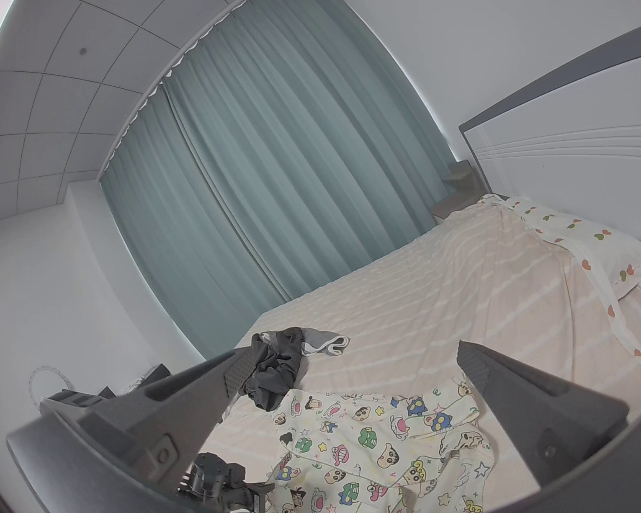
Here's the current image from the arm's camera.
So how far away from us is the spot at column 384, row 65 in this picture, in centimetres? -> 115.2 cm.
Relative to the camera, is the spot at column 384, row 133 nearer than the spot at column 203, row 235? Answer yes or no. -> Yes.
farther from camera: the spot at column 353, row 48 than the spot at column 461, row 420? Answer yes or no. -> Yes.
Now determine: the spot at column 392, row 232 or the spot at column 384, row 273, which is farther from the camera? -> The spot at column 392, row 232.
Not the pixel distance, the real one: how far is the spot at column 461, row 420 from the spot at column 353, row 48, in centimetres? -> 199.9 cm.
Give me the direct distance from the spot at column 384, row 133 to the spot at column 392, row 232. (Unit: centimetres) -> 72.8 cm.
